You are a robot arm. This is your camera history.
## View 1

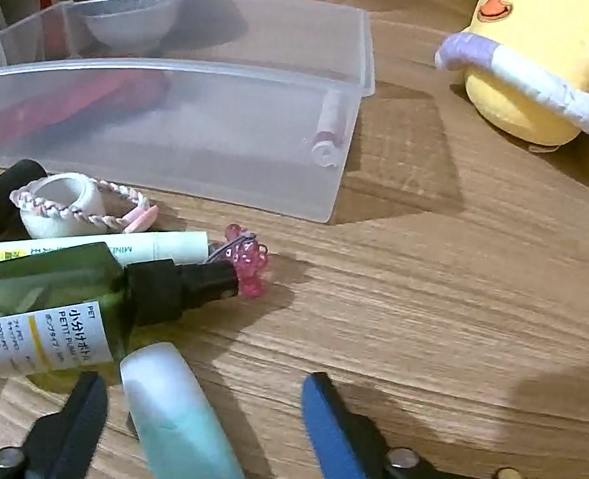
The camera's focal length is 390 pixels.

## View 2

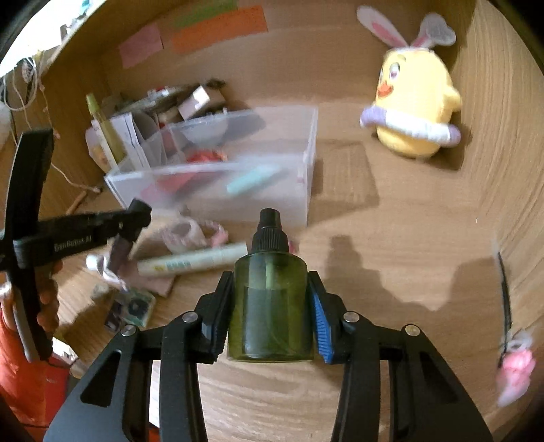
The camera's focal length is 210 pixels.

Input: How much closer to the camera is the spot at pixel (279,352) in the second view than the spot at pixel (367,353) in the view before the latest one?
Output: 2.9 inches.
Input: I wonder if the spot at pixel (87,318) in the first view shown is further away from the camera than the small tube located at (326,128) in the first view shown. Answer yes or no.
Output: No.
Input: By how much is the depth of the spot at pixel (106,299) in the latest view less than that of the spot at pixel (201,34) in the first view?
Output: 4.5 inches.
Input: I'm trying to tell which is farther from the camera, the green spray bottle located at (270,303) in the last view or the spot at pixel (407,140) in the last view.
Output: The spot at pixel (407,140) in the last view.
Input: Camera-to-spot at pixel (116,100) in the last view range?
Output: About 14.7 inches.
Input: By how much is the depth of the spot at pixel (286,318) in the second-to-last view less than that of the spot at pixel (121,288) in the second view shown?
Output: 0.9 inches.
